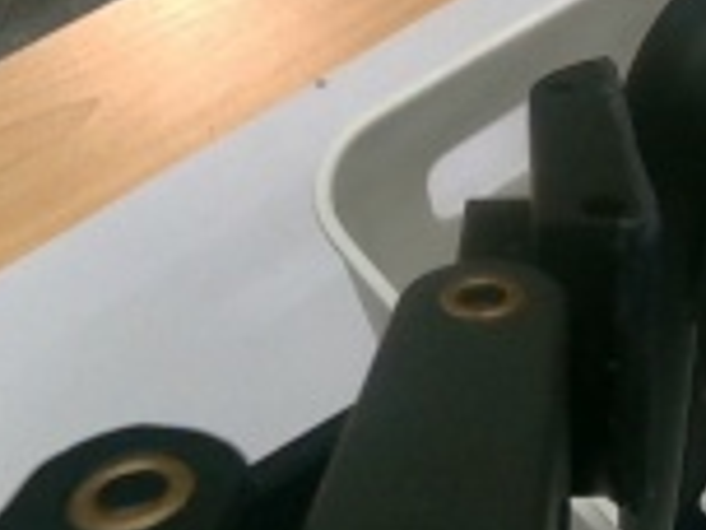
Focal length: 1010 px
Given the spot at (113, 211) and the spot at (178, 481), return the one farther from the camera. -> the spot at (113, 211)
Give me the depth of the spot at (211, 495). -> 68 mm
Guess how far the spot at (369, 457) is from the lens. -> 66 mm
